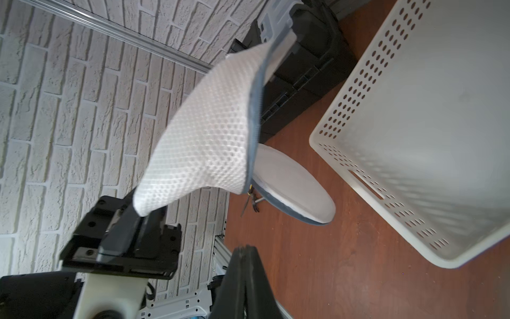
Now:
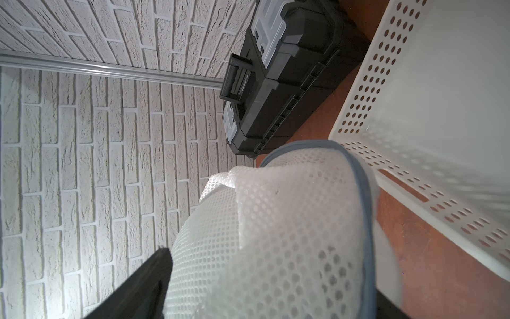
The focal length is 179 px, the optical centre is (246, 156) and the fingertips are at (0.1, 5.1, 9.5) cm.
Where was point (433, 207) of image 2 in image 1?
[387, 204]
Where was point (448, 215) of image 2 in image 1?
[396, 212]
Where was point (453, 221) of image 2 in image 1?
[400, 216]
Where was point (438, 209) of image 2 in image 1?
[390, 206]
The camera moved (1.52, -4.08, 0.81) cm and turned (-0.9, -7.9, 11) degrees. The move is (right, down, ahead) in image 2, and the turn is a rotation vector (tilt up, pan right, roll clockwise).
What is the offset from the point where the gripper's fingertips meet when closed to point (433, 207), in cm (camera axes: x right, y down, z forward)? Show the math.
Same point in image 1: (387, 204)
Lens distortion: small
Without the rotation = (387, 204) rotated by (0.9, 7.9, -11) degrees = (439, 173)
Shift in y = 173 - 207 = -34 px
Pixels from centre = 173 - 156 = 17 px
Depth = (focal length · move down - pixels from centre · move ahead) / shift = (179 · (-4.08) - 17 · 0.81) / (-34) = (-730.32 - 13.77) / (-34) = -744.09 / (-34) = 21.9 cm
Right of the camera ≈ 23.1 cm
Down from the camera ≈ 5.8 cm
Offset = (right, down, depth) - fingertips = (23.1, 5.8, 21.9) - (0.1, 5.1, 9.5) = (23.0, 0.7, 12.4) cm
Is that point where the fingertips would close? no
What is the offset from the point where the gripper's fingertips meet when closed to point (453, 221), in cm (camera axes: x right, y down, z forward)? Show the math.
Same point in image 1: (400, 216)
Lens distortion: small
Without the rotation = (400, 216) rotated by (0.9, 7.9, -11) degrees = (458, 184)
Shift in y = 184 - 221 = -37 px
Pixels from centre = 184 - 156 = 28 px
Depth = (focal length · move down - pixels from centre · move ahead) / shift = (179 · (-4.08) - 28 · 0.81) / (-37) = (-730.32 - 22.68) / (-37) = -753 / (-37) = 20.4 cm
Right of the camera ≈ 23.7 cm
Down from the camera ≈ 6.9 cm
Offset = (right, down, depth) - fingertips = (23.7, 6.9, 20.4) - (0.1, 5.1, 9.5) = (23.6, 1.8, 10.9) cm
Is that point where the fingertips would close? no
